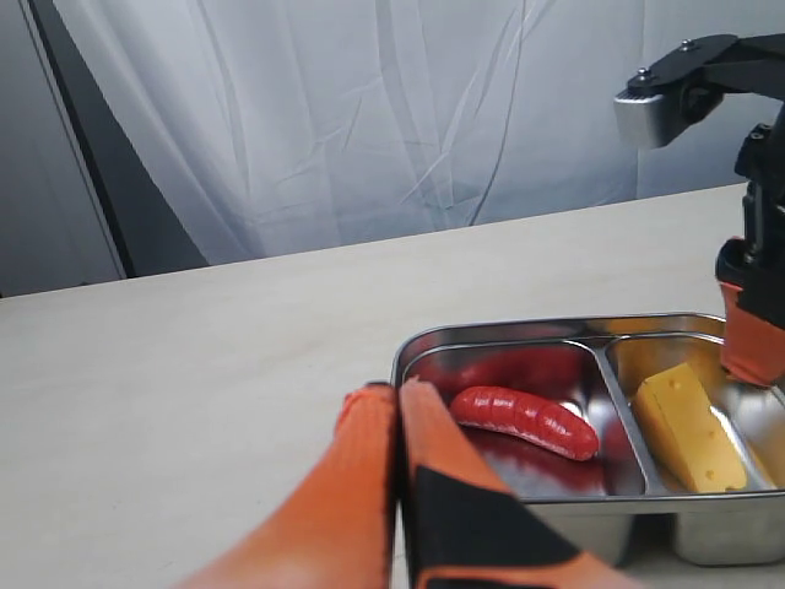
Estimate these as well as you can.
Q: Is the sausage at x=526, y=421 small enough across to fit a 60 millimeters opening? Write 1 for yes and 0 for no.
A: 1
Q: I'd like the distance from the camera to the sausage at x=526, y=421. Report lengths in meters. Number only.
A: 0.383
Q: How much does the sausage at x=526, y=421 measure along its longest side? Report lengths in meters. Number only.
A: 0.095
